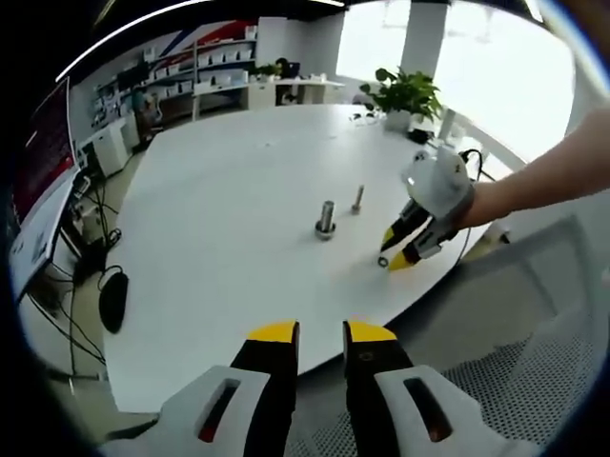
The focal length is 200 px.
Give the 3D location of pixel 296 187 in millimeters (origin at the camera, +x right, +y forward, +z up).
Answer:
(-49, 448, 102)

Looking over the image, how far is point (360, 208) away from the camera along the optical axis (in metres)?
0.416

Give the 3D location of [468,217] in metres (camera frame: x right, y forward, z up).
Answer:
(0.190, 0.205, 0.019)

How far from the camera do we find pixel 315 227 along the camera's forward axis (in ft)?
1.210

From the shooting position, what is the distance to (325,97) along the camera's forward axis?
2796 mm

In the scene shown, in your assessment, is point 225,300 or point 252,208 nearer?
point 225,300

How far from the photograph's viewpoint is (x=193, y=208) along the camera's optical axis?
37.2cm

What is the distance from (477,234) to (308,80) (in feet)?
11.605

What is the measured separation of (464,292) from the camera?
28.7 centimetres

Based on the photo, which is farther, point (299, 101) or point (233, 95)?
point (233, 95)

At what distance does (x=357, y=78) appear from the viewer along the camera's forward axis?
297.4cm

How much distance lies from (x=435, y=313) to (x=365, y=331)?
0.802 ft

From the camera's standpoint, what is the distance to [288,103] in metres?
3.223

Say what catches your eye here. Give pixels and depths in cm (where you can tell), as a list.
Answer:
- thinner bolt (358,198): 38.3 cm
- potted plant (405,90): 71.0 cm
- white table (229,190): 42.1 cm
- thick threaded stud (326,219): 32.4 cm
- dark screen (38,162)
- washer (382,261): 32.9 cm

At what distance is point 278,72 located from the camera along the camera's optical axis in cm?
248.8

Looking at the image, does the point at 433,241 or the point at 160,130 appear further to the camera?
the point at 160,130

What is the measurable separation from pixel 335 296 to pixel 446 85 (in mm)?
3012

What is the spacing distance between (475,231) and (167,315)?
67.9cm
